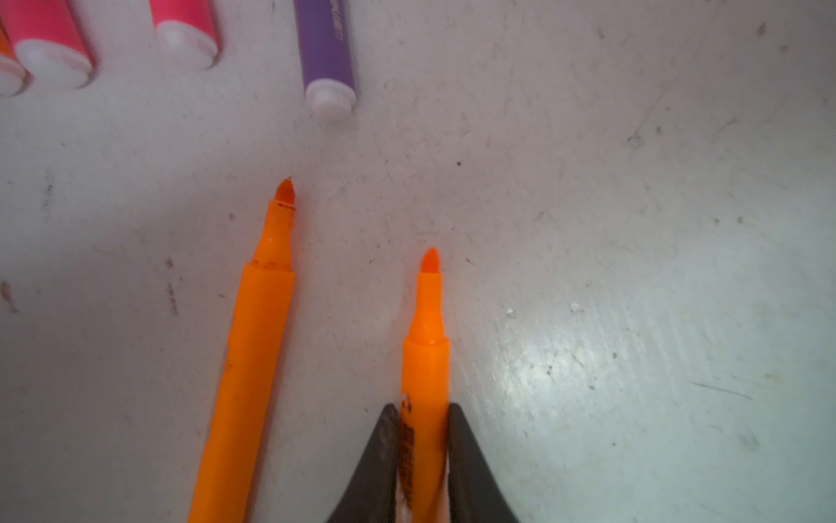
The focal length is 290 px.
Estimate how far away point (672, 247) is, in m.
0.097
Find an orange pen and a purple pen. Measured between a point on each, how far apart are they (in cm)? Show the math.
Orange pen: pixel (227, 465), depth ~ 8.5 cm
Purple pen: pixel (323, 64), depth ~ 8.7 cm
Difference in the image plane ~ 11.4 cm
Depth difference = 8.7 - 8.5 = 0.2 cm
Straight-line distance = sqrt(difference in the image plane**2 + depth difference**2) = sqrt(11.4**2 + 0.2**2) = 11.4 cm
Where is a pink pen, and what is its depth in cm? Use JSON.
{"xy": [184, 26], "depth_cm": 8.6}
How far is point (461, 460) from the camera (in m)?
0.071
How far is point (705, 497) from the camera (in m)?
0.095
